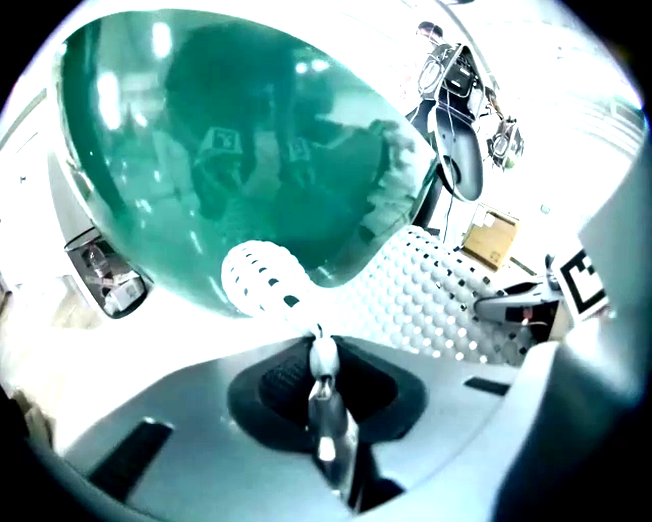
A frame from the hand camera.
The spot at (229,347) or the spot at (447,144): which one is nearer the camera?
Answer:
spot at (229,347)
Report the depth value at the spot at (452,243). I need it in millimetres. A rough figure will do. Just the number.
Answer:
1169
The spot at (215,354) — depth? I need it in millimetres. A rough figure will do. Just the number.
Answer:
280
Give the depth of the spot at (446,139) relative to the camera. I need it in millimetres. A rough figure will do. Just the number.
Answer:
483
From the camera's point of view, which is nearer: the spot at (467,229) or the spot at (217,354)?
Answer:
spot at (217,354)
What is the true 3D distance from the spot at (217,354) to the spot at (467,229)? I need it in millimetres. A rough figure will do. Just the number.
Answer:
1876
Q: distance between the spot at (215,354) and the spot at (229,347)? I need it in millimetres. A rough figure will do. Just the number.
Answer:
38
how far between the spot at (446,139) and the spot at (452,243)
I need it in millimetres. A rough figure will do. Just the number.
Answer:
1004
